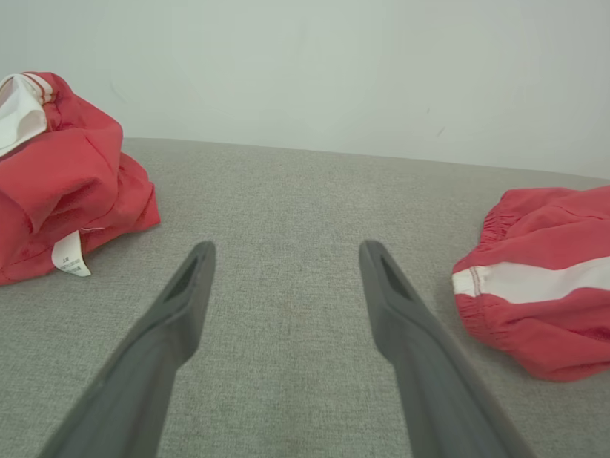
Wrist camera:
Out of pixel (x=313, y=116) and pixel (x=253, y=440), the one further from the camera is pixel (x=313, y=116).
The distance between the lens and pixel (x=502, y=295) is 9 inches.
The distance from the camera to pixel (x=191, y=176) is 15 inches.
